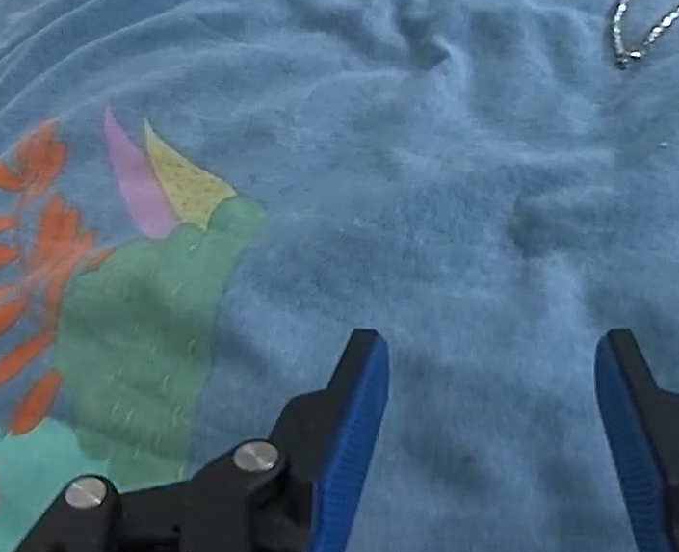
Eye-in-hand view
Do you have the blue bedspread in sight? Yes
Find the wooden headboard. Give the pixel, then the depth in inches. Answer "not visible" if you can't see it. not visible
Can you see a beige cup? No
